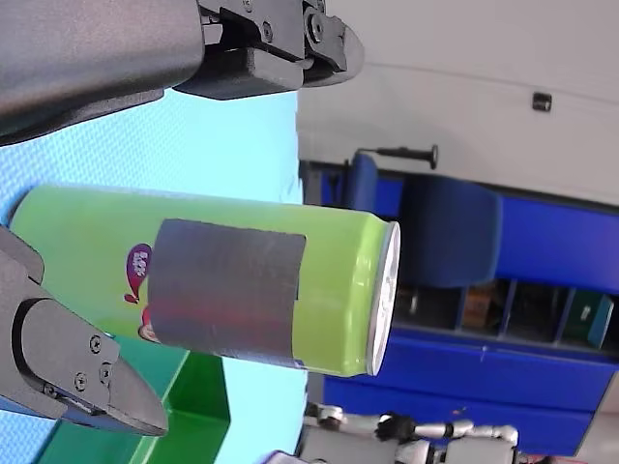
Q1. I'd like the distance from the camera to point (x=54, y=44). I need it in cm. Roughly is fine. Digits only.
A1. 6

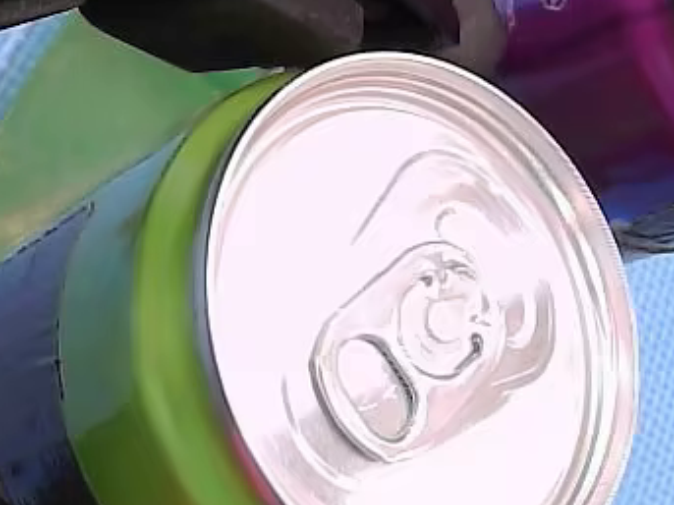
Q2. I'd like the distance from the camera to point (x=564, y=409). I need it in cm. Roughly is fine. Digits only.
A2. 13

